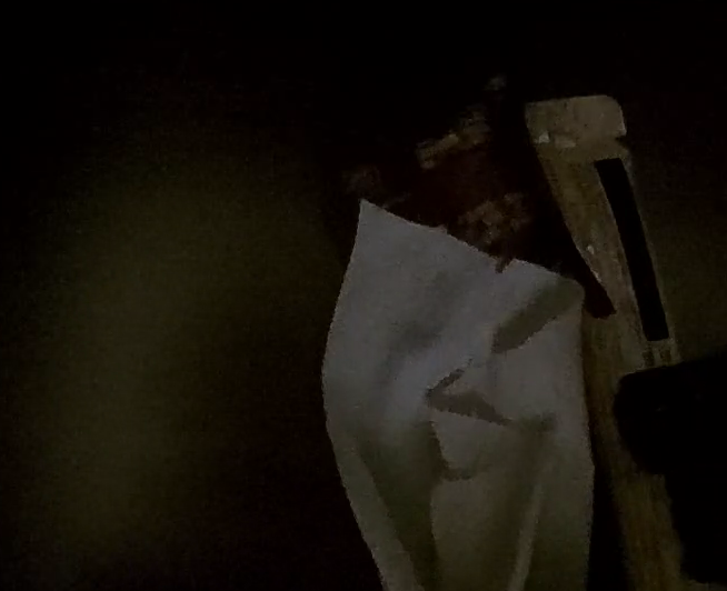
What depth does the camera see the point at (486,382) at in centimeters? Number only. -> 13.6
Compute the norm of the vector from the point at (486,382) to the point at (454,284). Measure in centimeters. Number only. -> 1.9
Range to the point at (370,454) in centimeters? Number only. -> 13.4
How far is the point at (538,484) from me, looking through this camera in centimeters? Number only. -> 13.2
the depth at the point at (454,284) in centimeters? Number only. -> 14.5
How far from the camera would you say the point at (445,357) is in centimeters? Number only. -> 13.9
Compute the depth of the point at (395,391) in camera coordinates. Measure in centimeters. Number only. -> 13.8
